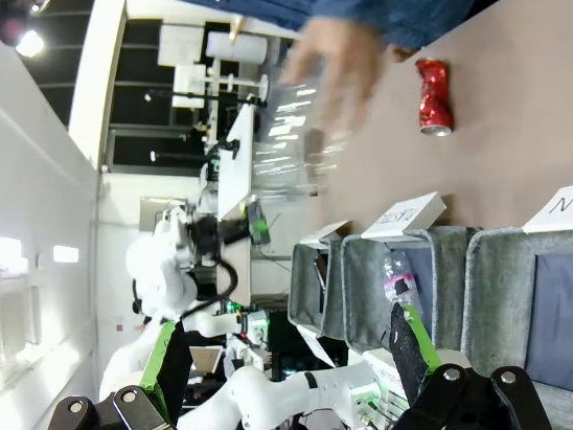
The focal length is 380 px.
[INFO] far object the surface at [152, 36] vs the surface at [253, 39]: The surface at [152, 36]
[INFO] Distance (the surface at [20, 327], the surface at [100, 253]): 3.0m
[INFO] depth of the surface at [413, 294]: 0.7m
